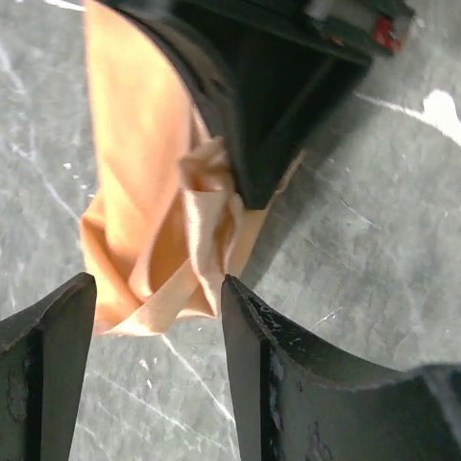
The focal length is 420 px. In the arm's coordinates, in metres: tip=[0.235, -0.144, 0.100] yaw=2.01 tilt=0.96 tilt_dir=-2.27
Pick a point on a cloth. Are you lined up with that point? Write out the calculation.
Cloth: at (170, 228)
Where the gripper would land if it went straight down: (204, 269)
Offset right in the picture ~ -0.031 m
Offset up in the picture ~ 0.017 m
Picture right, in the arm's axes = (cos(yaw), sin(yaw)) = (cos(2.01), sin(2.01)) = (-0.425, 0.905)
Picture up, in the arm's axes = (-sin(yaw), cos(yaw)) = (-0.905, -0.425)
Move = offset right * picture right + offset up * picture up = -0.031 * (-0.425, 0.905) + 0.017 * (-0.905, -0.425) = (-0.002, -0.035) m
Target = tip + move = (0.235, -0.144) + (-0.002, -0.035) = (0.233, -0.179) m
Length of the move = sqrt((-0.002)**2 + (-0.035)**2) = 0.035 m
Lined up (within 0.02 m)? 0.035 >= 0.02, so no
